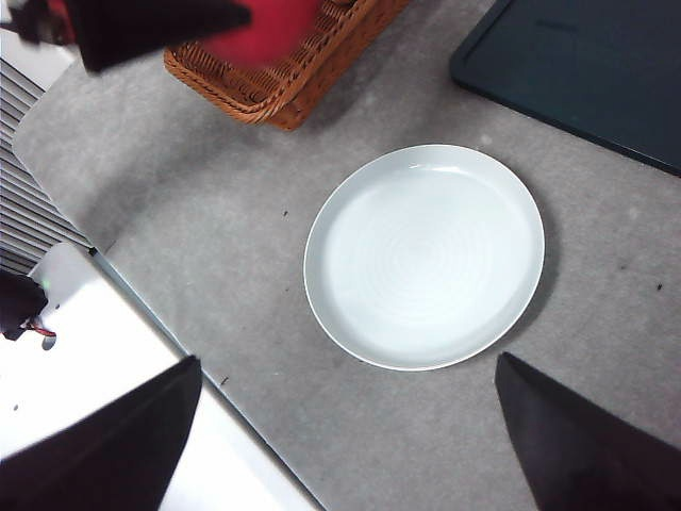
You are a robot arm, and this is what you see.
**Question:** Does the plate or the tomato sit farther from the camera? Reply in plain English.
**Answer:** From the camera's viewpoint, the farther of the plate and the tomato is the plate.

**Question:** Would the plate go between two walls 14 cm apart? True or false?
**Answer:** false

